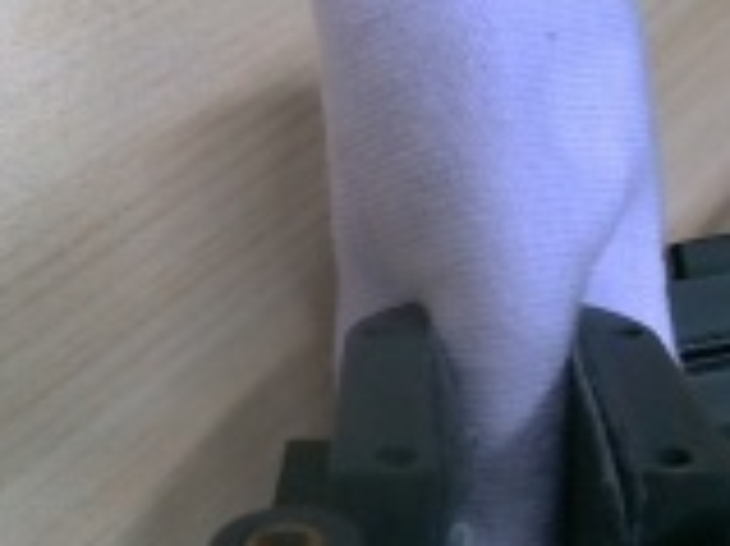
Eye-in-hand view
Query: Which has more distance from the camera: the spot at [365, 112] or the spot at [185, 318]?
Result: the spot at [185, 318]
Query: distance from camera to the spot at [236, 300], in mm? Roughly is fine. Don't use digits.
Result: one hundred twenty millimetres
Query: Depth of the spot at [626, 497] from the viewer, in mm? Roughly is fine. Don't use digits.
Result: seventy-two millimetres
